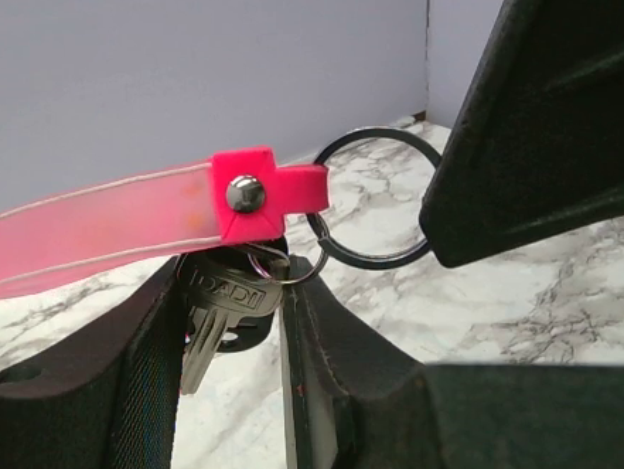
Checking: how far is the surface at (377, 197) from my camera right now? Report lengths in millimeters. I'd say 652 mm.
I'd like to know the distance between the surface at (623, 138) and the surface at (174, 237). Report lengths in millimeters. Somewhere around 81 mm.
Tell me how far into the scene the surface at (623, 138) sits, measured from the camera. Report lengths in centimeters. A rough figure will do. Approximately 9 cm.
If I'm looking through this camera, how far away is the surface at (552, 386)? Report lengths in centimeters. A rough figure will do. The camera is 4 cm from the surface at (552, 386).
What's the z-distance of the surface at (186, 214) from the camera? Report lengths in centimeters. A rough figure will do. 11 cm from the camera.
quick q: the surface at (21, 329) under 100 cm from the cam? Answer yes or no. yes
